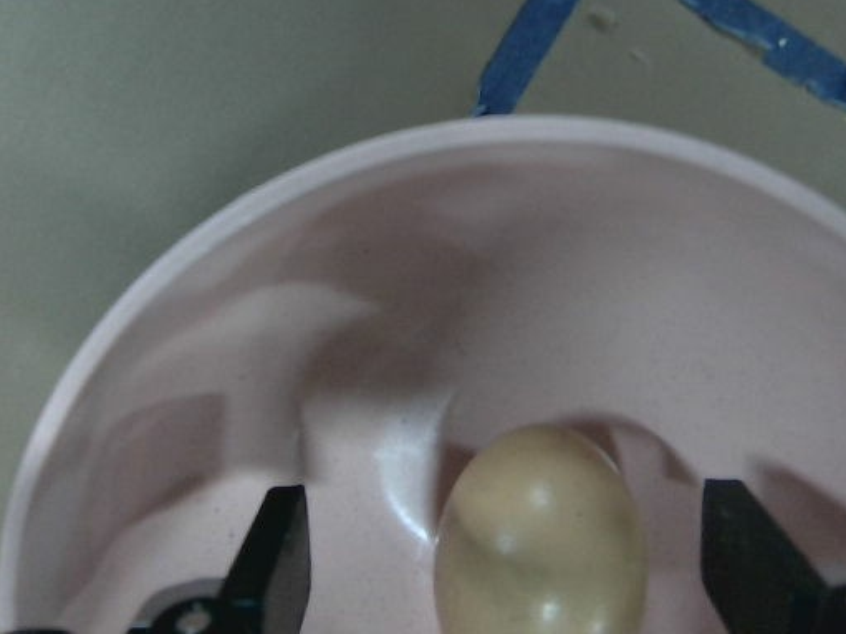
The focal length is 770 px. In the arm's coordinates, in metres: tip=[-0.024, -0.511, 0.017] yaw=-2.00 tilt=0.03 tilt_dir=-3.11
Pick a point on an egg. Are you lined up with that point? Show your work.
Egg: at (542, 550)
Going straight down, the gripper lands at: (501, 514)
Error right in the picture ≈ 0.006 m
Error up in the picture ≈ 0.002 m
Picture right, in the arm's axes = (cos(yaw), sin(yaw)) = (cos(-2.00), sin(-2.00)) = (-0.416, -0.909)
Picture up, in the arm's axes = (-sin(yaw), cos(yaw)) = (0.909, -0.416)
Move = error right × picture right + error up × picture up = 0.006 × (-0.416, -0.909) + 0.002 × (0.909, -0.416) = (-0.001, -0.006) m
New position = tip + move = (-0.024, -0.511) + (-0.001, -0.006) = (-0.025, -0.517) m
Distance to move = √((-0.001)² + (-0.006)²) = 0.006 m
Lined up (within 0.02 m)? 0.006 < 0.02, so yes
